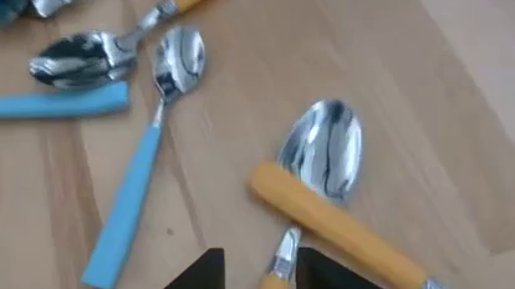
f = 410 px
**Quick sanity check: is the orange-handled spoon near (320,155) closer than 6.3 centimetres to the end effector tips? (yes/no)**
No.

